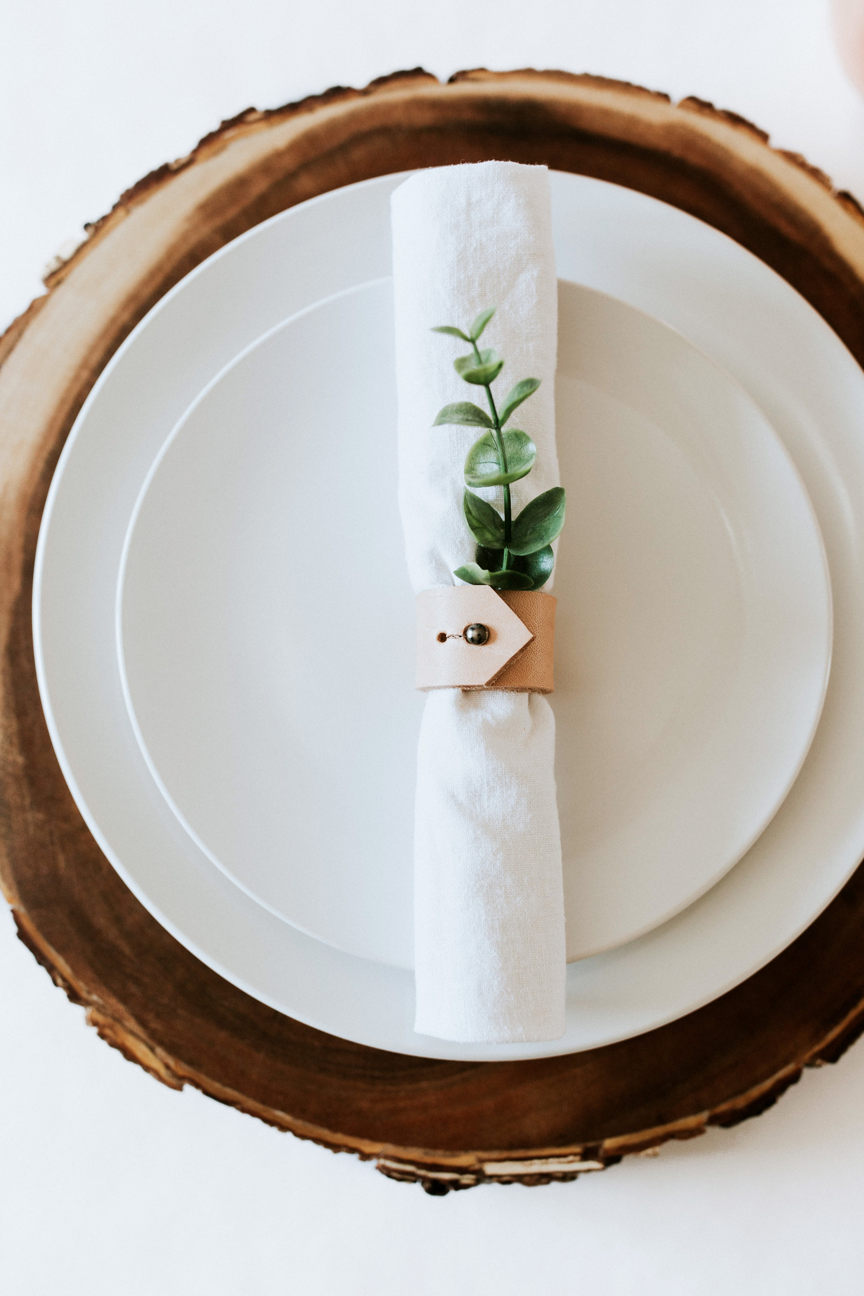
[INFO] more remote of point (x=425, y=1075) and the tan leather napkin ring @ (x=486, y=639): point (x=425, y=1075)
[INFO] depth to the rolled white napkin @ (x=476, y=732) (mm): 330
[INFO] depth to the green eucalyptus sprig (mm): 322
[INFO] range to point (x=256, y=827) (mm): 363
